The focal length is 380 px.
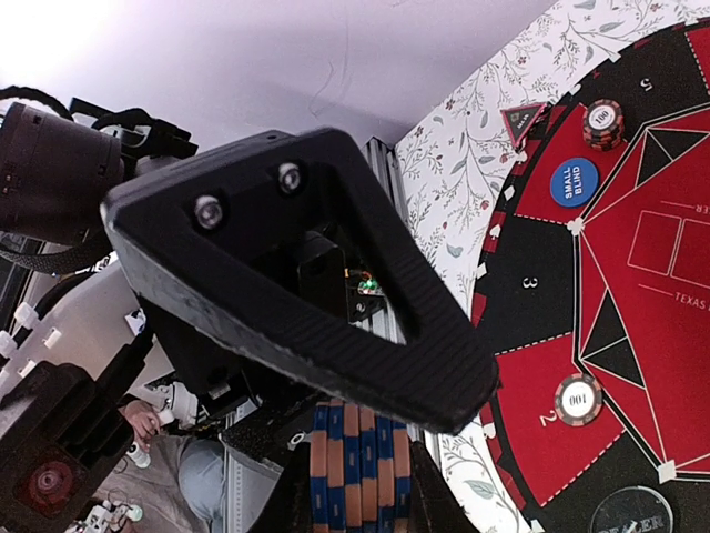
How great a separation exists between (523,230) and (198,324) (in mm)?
320

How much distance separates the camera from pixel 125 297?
174 millimetres

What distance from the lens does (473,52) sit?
489 millimetres

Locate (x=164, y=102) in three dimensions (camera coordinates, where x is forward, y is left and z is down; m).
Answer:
(0.550, 0.328, -0.277)

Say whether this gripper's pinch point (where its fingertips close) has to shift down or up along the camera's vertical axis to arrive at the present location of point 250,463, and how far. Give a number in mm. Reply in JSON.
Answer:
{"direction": "down", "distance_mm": 22}

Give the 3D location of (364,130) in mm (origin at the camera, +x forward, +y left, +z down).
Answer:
(619, -13, -229)

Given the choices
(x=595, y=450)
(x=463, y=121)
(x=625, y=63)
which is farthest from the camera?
(x=463, y=121)

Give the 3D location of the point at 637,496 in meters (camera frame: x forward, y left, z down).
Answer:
(0.169, -0.186, 0.153)

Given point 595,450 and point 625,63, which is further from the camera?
point 625,63

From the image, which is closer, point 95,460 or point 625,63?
point 95,460

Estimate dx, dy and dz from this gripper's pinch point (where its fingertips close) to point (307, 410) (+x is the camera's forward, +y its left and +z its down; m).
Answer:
(0.038, 0.019, 0.001)

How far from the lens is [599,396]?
22.0 centimetres

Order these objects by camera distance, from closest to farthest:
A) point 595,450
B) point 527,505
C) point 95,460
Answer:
point 95,460
point 595,450
point 527,505

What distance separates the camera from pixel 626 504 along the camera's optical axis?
17.2 centimetres

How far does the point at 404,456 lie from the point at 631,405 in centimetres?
22.9

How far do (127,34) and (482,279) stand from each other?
0.606 m

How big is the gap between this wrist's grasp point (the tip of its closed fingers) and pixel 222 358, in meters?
0.054

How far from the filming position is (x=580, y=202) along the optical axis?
28.1 cm

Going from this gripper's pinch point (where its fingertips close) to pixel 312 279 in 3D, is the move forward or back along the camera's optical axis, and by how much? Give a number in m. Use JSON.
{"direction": "forward", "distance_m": 0.032}

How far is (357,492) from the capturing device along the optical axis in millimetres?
64

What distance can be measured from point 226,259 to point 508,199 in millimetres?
341

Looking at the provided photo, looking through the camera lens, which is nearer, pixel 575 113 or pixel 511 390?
pixel 511 390

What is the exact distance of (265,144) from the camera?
90 millimetres

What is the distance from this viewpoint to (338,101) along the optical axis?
571mm

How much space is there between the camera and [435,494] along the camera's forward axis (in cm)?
6.2

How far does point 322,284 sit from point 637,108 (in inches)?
12.60

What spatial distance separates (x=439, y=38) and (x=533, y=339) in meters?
0.435
